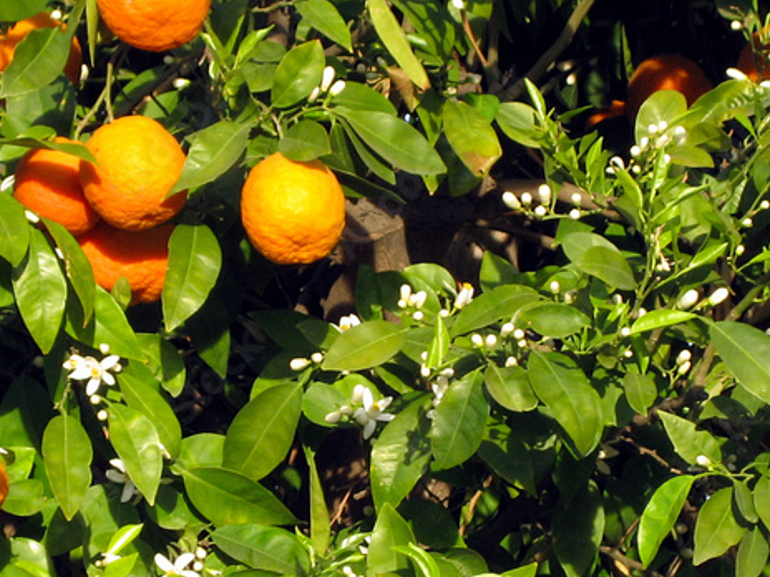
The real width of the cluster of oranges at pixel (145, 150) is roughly 8.6 inches.
